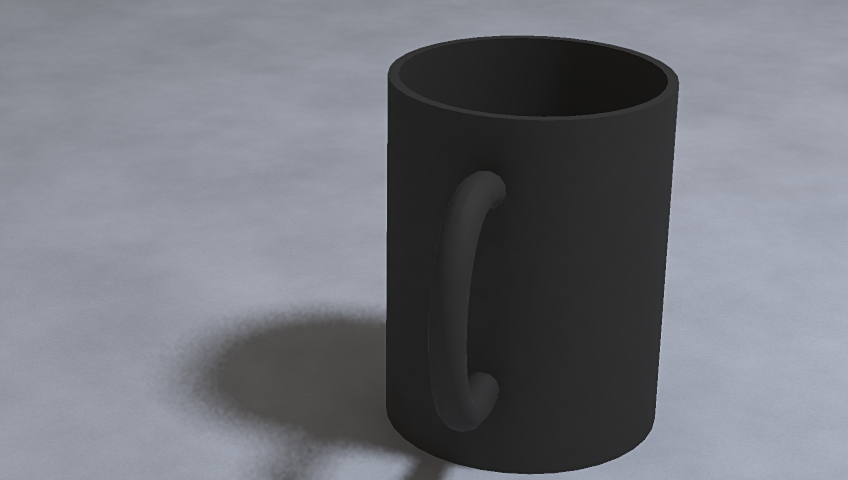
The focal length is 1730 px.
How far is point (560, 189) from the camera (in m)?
0.453
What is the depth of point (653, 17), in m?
0.946
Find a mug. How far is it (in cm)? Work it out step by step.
Position in the image: (535, 249)
Endpoints: (387, 249), (666, 259)
Size in the image = √((666 − 387)² + (259 − 249)²) = 279 px
Physical size ≈ 7.9 cm
Distance = focal length × physical size / size in the image = 1730 × 7.9 / 279 = 49.0 cm
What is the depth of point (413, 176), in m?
0.469
